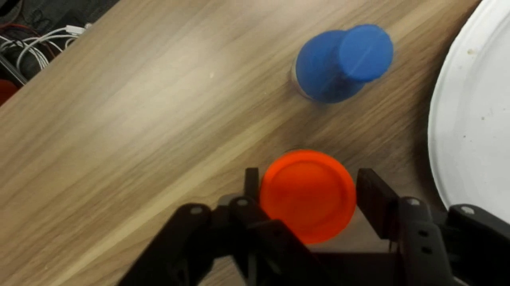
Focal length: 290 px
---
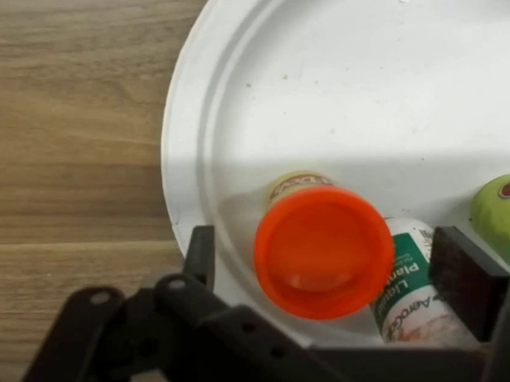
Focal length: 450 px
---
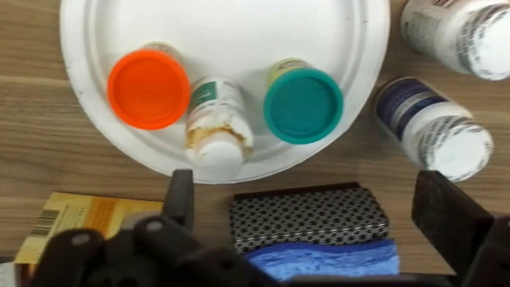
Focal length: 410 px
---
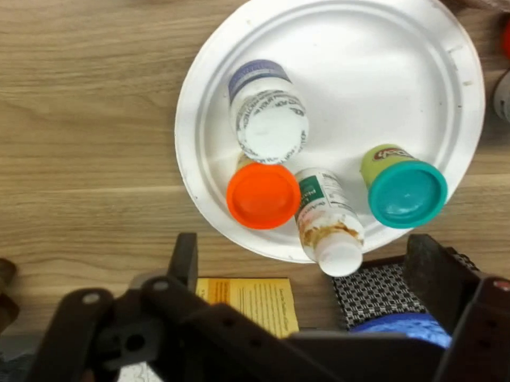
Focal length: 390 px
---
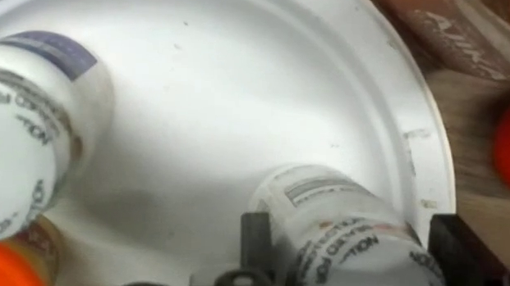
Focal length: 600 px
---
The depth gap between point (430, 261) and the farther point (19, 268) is 2.6 centimeters.
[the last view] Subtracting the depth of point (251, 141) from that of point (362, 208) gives -5.8 centimeters.
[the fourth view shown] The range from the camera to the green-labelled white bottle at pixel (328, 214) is 25.5 centimeters.
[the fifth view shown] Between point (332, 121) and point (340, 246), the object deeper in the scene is point (332, 121).
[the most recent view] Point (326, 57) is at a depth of 19.8 centimeters.
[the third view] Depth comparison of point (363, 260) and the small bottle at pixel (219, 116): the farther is point (363, 260).
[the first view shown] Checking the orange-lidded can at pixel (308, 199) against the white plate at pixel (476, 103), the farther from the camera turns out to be the white plate.
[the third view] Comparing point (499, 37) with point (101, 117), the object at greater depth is point (101, 117).
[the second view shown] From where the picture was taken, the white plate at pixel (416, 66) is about 19.6 centimeters away.
